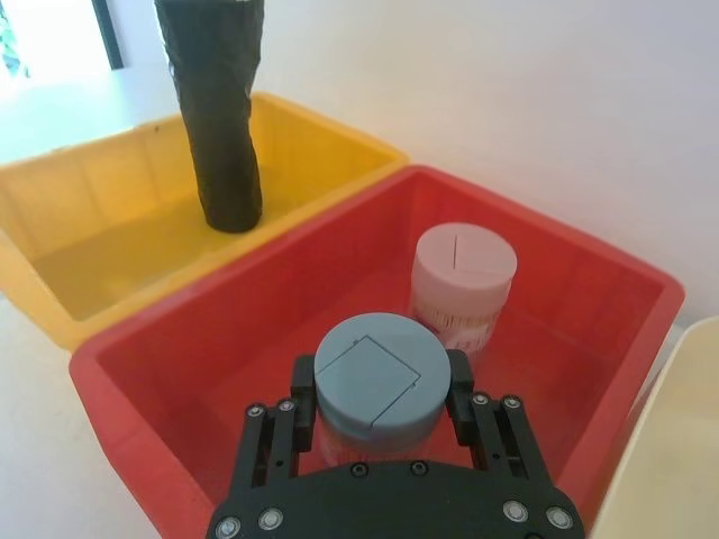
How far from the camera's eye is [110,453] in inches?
5.86

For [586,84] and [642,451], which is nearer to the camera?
[642,451]

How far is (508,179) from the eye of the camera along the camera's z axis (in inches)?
13.63

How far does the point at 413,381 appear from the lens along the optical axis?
0.161 metres

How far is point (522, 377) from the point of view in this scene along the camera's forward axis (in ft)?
0.832

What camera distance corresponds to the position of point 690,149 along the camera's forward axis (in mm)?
257

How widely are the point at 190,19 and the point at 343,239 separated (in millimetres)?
147

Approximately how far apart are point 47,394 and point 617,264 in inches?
12.36

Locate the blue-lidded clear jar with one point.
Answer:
[379,385]

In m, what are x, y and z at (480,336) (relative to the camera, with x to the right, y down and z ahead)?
(0.059, 0.033, 0.219)

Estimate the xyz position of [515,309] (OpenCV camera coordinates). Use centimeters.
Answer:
(10.0, 2.6, 28.8)

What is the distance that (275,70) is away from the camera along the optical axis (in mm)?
469

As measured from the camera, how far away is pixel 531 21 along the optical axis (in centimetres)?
28.3

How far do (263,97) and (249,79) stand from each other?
0.110 meters

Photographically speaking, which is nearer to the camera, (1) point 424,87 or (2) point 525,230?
(2) point 525,230

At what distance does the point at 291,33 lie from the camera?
430 mm

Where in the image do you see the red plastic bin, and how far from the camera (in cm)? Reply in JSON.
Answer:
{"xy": [170, 372], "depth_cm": 20.8}

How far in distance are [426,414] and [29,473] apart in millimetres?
192

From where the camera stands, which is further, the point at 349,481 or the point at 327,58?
the point at 327,58
